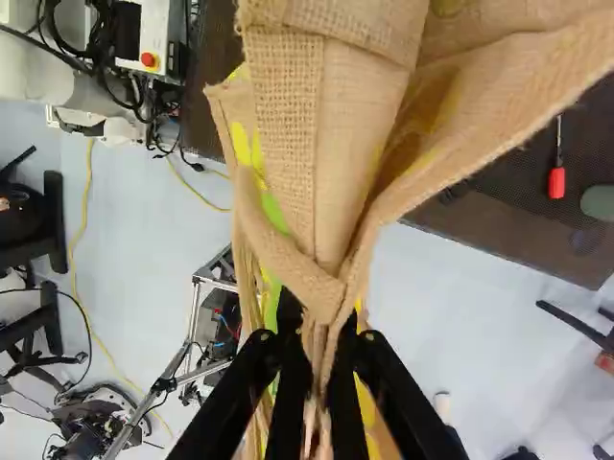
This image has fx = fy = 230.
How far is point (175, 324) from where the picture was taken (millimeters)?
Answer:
Approximately 1370 millimeters.
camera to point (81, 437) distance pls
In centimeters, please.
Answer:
Maybe 141.5 centimeters.
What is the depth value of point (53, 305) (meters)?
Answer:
That's 1.322 meters.
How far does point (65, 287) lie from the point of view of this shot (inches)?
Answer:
It's 51.7 inches away.
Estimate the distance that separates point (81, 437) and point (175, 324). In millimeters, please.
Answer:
Looks like 1052 millimeters.
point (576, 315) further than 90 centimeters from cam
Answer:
yes
